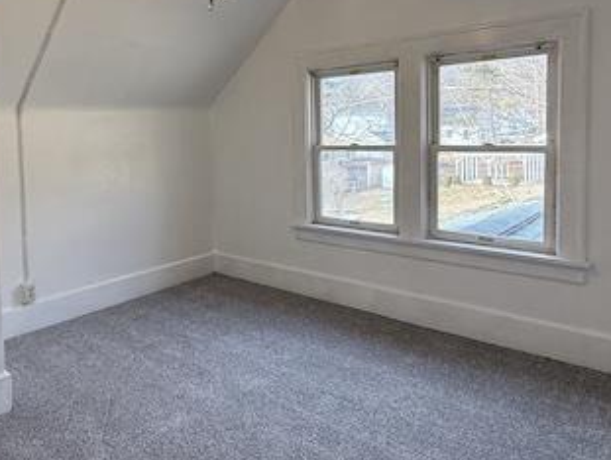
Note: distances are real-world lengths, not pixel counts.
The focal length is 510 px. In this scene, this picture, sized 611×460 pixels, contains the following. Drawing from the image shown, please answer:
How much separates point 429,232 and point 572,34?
138 centimetres

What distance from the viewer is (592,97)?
9.32ft

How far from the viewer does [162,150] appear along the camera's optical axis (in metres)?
3.96

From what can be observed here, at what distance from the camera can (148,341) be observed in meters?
3.12

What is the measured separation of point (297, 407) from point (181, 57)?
2.42 m

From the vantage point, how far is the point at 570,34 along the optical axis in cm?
282

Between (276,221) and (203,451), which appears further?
(276,221)

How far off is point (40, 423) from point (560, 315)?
2721 millimetres

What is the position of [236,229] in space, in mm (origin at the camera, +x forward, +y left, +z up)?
(4378, 627, 29)

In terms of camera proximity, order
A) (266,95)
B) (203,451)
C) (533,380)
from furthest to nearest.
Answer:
(266,95)
(533,380)
(203,451)

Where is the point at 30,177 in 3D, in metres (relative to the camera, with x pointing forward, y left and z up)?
(3.07, 1.81, 0.34)

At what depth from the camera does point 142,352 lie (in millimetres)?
2962

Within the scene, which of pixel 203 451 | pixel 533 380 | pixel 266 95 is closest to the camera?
pixel 203 451

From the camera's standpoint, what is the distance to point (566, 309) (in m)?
3.12

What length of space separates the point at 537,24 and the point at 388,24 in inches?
33.9

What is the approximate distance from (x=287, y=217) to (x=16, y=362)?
214 centimetres

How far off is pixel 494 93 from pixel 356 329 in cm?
167

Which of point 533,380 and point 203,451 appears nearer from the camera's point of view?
point 203,451

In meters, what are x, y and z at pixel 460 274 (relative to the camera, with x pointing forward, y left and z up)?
(3.41, -0.91, -0.24)

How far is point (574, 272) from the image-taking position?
3.05 m

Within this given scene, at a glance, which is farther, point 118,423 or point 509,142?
point 509,142

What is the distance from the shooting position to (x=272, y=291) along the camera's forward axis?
413cm

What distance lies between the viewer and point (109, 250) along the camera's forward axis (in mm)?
3649
